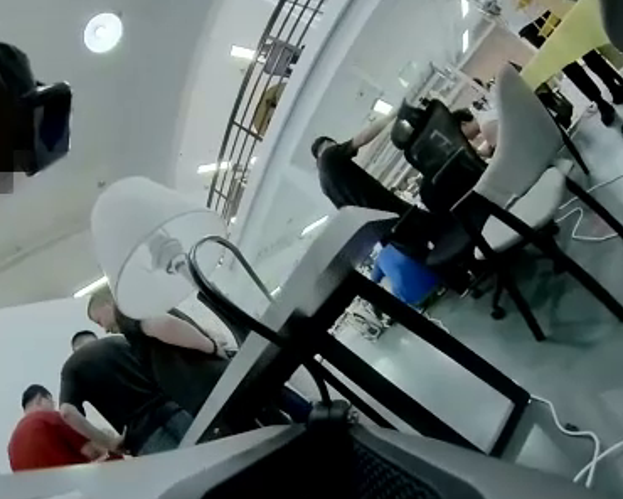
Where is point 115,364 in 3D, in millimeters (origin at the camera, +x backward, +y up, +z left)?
(-992, -513, 967)

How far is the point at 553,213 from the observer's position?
1.815 ft

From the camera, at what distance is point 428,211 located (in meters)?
1.59

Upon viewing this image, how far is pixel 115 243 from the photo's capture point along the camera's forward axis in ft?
0.93

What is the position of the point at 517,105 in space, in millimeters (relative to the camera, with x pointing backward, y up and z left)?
(-533, 418, -538)

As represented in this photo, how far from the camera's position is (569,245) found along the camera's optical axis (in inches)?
36.69

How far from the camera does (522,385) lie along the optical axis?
0.67 metres

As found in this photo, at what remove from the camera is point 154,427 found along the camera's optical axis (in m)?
0.84

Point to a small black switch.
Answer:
(320, 471)

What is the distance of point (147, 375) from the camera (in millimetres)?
1079

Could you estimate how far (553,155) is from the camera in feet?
1.75

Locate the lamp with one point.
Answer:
[147, 255]
